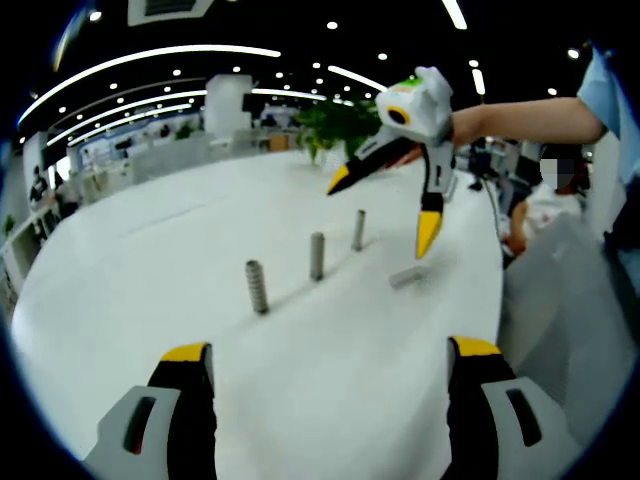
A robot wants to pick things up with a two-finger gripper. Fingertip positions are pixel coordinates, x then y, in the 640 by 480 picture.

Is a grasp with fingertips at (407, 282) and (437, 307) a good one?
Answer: No

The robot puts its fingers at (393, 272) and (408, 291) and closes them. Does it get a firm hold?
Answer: Yes

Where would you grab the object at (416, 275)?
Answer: [[401, 269], [419, 285]]

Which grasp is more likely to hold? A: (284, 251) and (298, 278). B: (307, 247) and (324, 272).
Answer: B

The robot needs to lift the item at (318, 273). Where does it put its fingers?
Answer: [[303, 258], [331, 259]]

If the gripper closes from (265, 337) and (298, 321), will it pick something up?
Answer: No

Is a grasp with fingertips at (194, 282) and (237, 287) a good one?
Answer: No

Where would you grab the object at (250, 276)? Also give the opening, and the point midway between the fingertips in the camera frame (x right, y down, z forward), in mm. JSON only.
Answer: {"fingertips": [[246, 304], [268, 277]], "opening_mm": 39, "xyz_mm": [-61, 41, 181]}

